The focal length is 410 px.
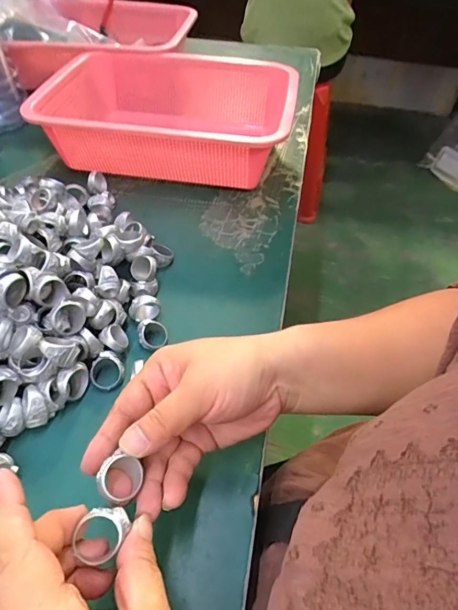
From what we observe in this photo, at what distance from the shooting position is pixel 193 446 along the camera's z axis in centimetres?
26.1

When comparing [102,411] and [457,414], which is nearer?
[457,414]

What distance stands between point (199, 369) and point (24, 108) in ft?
1.268

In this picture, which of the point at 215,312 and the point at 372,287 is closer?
the point at 215,312

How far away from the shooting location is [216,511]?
27.3cm

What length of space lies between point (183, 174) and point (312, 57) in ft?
1.375

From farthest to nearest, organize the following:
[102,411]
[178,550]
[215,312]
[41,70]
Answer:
[41,70] → [215,312] → [102,411] → [178,550]

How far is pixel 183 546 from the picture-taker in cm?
26.0

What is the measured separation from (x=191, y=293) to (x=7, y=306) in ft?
0.521

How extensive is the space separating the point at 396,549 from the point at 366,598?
0.068 ft

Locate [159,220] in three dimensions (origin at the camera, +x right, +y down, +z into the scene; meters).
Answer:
(-0.078, -0.095, 0.465)

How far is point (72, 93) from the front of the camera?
52.5 centimetres

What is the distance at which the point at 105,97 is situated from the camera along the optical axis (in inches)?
22.99

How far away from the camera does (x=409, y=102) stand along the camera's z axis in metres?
2.242

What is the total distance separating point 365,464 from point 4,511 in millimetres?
164

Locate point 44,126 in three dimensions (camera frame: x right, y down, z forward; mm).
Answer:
(-202, -197, 454)

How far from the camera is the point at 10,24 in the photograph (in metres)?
0.587

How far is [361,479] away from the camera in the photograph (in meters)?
0.200

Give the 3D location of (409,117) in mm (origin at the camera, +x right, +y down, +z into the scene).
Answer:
(801, -836, 1839)

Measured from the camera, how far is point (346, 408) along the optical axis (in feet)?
0.936

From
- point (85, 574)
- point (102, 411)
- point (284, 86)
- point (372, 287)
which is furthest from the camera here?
point (372, 287)

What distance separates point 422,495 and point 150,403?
0.152 metres

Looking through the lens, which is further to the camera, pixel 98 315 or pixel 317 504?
pixel 98 315
